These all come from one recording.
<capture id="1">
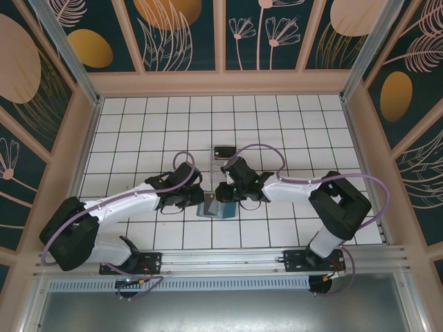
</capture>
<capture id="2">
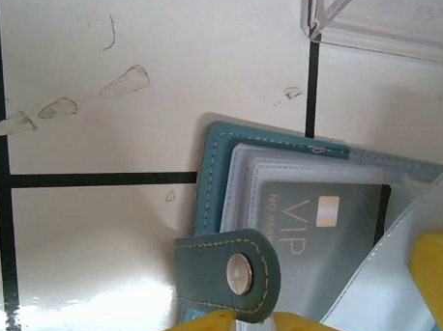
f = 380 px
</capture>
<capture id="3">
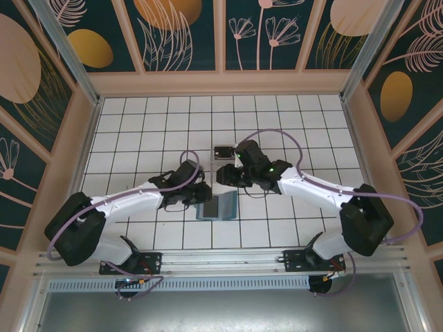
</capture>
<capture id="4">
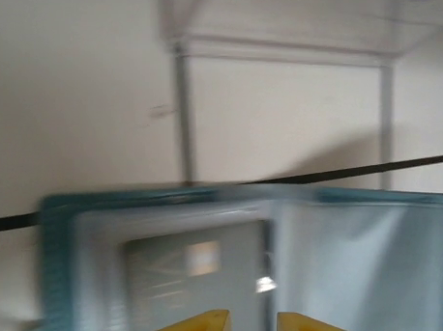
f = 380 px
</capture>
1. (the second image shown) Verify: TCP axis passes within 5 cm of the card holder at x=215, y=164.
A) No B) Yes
B)
